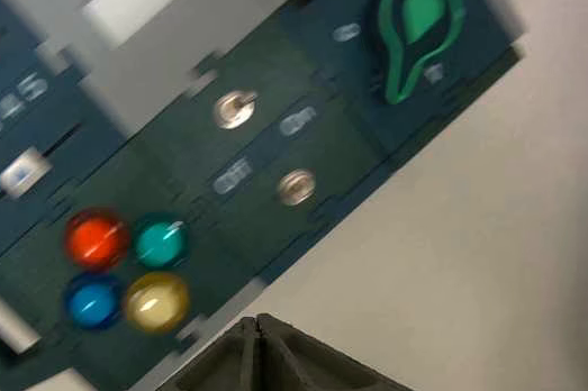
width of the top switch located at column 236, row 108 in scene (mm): 21
